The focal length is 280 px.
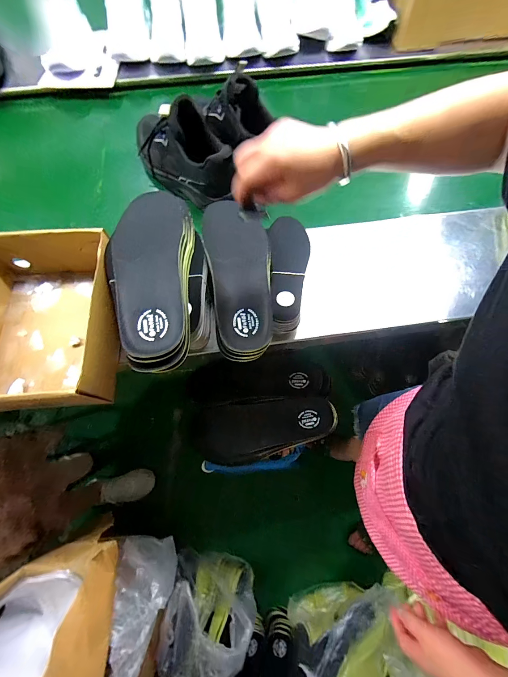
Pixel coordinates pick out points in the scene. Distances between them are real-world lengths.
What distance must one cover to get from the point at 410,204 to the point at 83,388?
0.715 m

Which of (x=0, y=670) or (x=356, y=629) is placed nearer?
(x=0, y=670)

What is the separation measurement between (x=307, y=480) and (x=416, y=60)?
4.604 feet

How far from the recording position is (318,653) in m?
0.703

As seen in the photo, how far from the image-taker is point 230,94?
1.814 feet

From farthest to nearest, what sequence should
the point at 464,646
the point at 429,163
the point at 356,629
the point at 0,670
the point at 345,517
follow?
the point at 345,517, the point at 356,629, the point at 0,670, the point at 464,646, the point at 429,163

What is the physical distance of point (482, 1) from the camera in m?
0.810

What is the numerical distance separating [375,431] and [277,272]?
33.8 centimetres

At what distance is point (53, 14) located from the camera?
0.744 m

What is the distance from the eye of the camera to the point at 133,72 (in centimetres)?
77.9

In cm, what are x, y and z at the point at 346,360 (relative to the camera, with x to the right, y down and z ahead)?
(35.0, 8.4, 107.1)

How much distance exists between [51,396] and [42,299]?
0.800 feet

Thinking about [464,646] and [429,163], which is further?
[464,646]

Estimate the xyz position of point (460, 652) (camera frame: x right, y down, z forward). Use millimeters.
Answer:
(227, 344, 310)

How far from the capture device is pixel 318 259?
60.4cm

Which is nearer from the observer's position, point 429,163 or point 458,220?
point 429,163

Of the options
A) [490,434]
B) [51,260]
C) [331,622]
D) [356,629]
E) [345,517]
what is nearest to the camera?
[490,434]

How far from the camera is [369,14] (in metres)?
0.852

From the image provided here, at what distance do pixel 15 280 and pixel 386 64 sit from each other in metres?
1.127

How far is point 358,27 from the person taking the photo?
88.6 centimetres

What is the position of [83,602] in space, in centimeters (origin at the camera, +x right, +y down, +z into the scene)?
(-32.2, 49.9, 53.4)

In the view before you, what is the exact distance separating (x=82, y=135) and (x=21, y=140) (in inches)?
5.89

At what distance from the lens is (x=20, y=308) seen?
49.0cm
